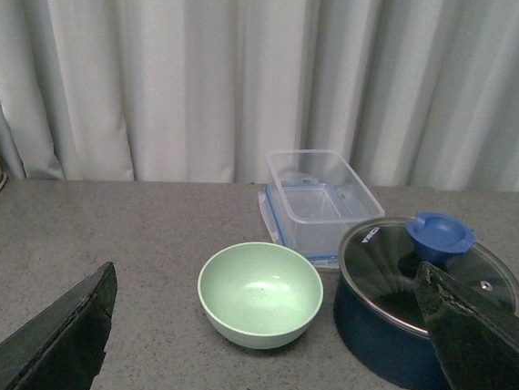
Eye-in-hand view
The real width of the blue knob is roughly 5.1 centimetres.
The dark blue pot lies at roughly 32.4 centimetres from the camera.
